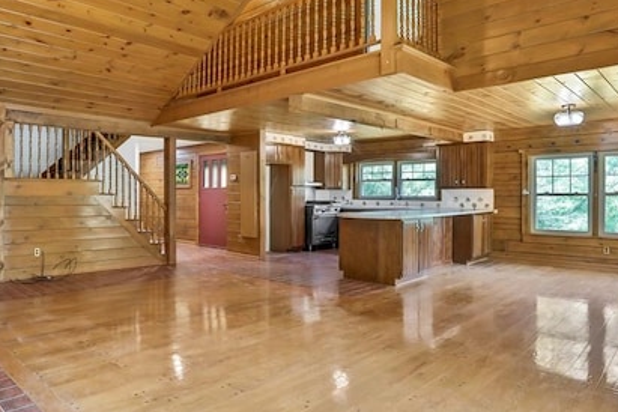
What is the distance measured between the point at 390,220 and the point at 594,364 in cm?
275

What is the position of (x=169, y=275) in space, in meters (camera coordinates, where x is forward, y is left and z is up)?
(5.97, 1.93, -0.96)

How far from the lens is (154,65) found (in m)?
5.29

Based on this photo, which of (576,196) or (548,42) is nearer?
(548,42)

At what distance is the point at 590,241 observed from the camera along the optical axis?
7.62 m

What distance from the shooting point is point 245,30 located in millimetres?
5355

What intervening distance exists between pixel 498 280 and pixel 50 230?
6.02 meters

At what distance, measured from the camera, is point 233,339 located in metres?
3.41

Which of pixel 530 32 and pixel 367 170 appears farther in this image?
pixel 367 170

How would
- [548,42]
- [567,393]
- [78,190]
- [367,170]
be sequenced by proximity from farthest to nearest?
[367,170], [78,190], [548,42], [567,393]

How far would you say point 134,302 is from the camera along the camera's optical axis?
4420 mm

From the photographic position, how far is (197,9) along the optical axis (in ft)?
15.5

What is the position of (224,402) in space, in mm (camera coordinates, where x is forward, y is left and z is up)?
(2380, 460, -1054)

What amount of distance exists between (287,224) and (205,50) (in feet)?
13.4

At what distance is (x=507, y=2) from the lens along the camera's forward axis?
4719 millimetres

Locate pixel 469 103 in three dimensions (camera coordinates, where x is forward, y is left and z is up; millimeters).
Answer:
(5853, -1948, 1276)

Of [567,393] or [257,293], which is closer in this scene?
[567,393]

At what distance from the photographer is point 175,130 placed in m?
7.01

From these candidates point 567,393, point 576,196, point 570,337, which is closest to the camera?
point 567,393

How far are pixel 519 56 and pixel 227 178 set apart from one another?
17.4 feet

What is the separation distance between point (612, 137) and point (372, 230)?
4261 millimetres

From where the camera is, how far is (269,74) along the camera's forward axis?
16.7 ft

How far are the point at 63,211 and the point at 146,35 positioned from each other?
2796 mm
